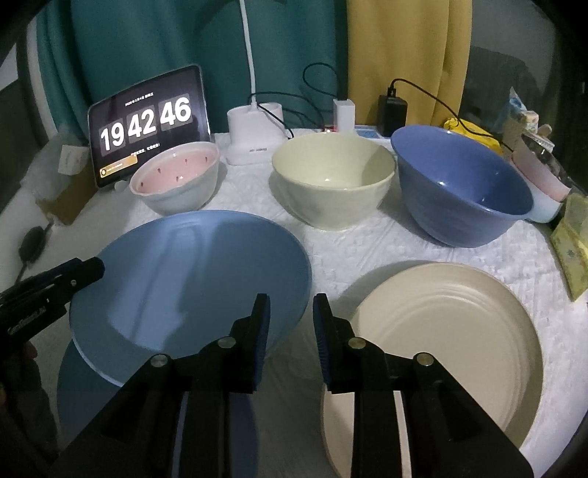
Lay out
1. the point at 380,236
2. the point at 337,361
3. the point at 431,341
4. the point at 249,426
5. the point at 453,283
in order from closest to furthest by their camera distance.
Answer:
1. the point at 337,361
2. the point at 249,426
3. the point at 431,341
4. the point at 453,283
5. the point at 380,236

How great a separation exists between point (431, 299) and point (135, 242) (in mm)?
274

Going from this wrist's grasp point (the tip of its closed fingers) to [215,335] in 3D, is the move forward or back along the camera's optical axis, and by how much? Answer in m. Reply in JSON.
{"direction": "forward", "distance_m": 0.024}

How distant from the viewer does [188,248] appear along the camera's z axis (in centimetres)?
20.5

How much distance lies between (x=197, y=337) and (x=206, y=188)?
15.9cm

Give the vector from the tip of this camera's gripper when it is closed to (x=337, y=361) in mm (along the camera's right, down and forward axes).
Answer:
(15, 5, -60)

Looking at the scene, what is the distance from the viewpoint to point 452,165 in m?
0.216

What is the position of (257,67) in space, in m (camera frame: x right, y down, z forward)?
(-0.054, -0.286, 0.290)

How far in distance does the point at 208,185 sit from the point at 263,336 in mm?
198

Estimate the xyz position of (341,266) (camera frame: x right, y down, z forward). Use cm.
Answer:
(4.5, 2.3, 19.4)

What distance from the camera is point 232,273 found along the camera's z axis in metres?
0.191

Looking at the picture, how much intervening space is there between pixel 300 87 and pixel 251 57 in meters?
0.107

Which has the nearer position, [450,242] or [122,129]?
[450,242]

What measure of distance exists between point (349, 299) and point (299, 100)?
1.140 ft

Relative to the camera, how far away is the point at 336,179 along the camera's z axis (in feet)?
0.866

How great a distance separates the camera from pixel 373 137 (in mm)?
316

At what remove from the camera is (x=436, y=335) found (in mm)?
139

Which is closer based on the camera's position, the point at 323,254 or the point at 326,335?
the point at 326,335

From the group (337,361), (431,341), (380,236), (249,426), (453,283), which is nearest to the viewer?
(337,361)

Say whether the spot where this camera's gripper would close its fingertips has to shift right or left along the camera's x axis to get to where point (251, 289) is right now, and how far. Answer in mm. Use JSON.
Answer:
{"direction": "left", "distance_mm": 33}

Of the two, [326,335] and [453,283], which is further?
[453,283]

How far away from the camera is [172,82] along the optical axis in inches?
11.29

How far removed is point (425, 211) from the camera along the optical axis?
0.170 metres

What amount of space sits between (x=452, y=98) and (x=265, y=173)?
37.1 cm

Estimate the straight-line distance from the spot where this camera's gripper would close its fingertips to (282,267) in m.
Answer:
0.053

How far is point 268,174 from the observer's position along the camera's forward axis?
0.994 ft

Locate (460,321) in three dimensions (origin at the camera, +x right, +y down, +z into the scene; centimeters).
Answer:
(14.3, 6.8, 14.1)
